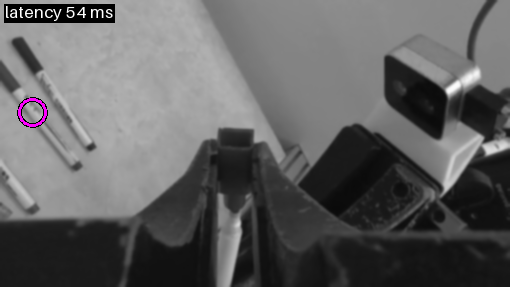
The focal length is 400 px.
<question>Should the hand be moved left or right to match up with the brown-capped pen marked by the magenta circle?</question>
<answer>left</answer>
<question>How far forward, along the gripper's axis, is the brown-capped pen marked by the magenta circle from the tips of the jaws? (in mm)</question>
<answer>159 mm</answer>
